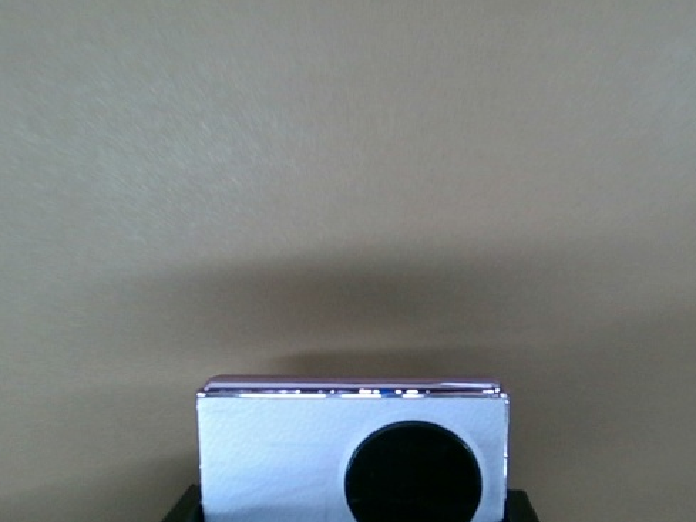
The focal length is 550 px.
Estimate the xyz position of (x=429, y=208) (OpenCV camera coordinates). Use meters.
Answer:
(0.029, -0.018, 0.196)

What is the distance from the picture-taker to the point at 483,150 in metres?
0.196

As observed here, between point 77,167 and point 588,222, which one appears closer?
point 77,167

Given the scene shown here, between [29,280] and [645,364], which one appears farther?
[645,364]

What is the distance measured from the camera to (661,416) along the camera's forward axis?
21.3cm

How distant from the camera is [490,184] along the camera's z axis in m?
0.198

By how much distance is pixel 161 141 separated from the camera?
0.606ft

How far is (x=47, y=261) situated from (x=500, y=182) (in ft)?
0.506

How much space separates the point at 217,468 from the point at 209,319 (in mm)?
70

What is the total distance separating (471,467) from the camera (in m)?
0.121

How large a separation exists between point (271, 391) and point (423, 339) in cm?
8.4

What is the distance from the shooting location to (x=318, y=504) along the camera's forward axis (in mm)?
127

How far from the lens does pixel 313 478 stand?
0.127 meters

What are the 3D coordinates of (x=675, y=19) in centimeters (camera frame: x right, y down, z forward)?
(12.1, -9.0, 20.0)

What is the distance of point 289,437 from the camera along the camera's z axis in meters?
0.127

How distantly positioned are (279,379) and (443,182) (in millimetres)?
97

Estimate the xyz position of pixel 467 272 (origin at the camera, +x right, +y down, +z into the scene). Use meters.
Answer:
(0.044, 0.004, 0.199)

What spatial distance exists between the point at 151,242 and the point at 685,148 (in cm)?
19.8

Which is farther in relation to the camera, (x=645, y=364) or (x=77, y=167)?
(x=645, y=364)

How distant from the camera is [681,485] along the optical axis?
0.710ft

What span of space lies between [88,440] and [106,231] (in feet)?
0.233
